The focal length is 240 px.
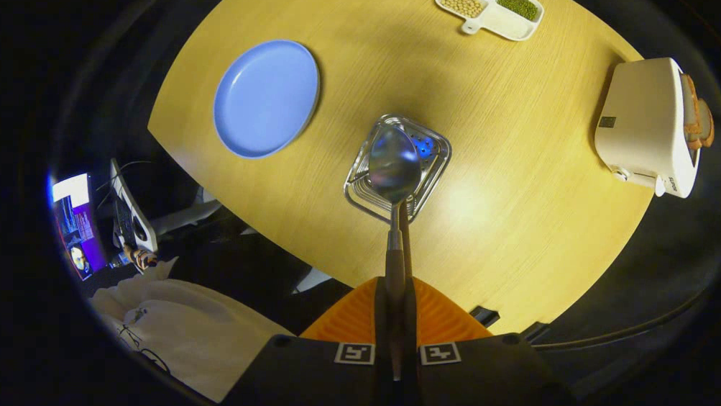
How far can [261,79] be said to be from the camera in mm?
311

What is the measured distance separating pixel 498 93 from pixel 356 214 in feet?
0.90

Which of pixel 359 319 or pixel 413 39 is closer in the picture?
pixel 359 319

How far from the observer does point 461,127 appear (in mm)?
264

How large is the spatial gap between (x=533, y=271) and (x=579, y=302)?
0.659ft

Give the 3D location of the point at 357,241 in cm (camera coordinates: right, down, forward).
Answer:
(-0.5, 6.4, 34.0)

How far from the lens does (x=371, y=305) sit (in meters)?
0.11

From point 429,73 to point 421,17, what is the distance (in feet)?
0.39

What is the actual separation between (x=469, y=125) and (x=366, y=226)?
209 mm

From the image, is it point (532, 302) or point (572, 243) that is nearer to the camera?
point (572, 243)

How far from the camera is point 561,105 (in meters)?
0.21

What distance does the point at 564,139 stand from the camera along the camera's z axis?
22.5 centimetres

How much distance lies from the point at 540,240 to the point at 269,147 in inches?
17.33

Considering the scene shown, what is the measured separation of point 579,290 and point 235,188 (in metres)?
0.68

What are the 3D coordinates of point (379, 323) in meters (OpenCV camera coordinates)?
(0.006, 0.061, 0.092)

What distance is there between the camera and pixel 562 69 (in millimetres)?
192

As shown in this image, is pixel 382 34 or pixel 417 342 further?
pixel 382 34

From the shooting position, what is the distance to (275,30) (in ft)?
0.96

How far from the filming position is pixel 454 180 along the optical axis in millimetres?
282

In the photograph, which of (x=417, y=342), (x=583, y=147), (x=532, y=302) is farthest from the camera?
(x=532, y=302)

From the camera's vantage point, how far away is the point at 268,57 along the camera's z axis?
294 millimetres

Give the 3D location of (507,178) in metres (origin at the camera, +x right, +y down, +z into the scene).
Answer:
(0.191, -0.035, 0.263)

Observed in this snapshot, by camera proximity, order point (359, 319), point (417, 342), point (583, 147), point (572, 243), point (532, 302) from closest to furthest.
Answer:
point (417, 342), point (359, 319), point (583, 147), point (572, 243), point (532, 302)
